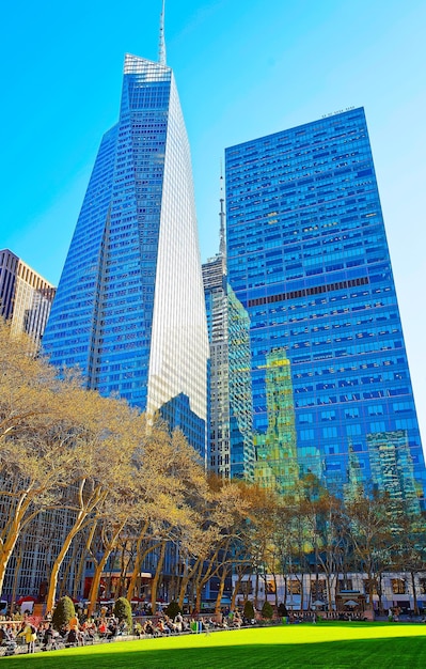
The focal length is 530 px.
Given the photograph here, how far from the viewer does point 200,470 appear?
48719 millimetres

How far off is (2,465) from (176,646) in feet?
45.3

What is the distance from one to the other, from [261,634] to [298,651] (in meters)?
13.6

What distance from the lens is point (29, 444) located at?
2850 centimetres

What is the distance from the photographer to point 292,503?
74000mm

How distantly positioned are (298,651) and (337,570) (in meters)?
48.6

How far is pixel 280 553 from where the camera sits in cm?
6359

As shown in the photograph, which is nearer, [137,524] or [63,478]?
[63,478]

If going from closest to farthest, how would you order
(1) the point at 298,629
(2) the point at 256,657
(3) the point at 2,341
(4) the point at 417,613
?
(2) the point at 256,657
(3) the point at 2,341
(1) the point at 298,629
(4) the point at 417,613

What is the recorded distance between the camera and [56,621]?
92.0ft

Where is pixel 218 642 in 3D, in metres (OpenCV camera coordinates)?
(0.27, 15.82, 27.17)

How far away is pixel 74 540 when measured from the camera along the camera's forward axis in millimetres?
76938

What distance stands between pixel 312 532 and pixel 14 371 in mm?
57433

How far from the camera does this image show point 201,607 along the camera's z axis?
71.9 meters

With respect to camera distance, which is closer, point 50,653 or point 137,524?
point 50,653

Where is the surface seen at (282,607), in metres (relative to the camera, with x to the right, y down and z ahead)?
(7.04, 27.69, 53.69)

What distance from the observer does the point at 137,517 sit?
37594mm

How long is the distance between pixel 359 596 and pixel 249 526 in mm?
29348

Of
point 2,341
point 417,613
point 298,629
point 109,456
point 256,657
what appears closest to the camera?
point 256,657

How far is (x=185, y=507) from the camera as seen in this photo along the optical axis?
46.2 m

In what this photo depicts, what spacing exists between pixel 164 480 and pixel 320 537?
153 feet

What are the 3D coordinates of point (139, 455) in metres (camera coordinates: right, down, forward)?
(-5.60, 9.21, 40.22)

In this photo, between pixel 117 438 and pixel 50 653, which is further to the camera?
pixel 117 438
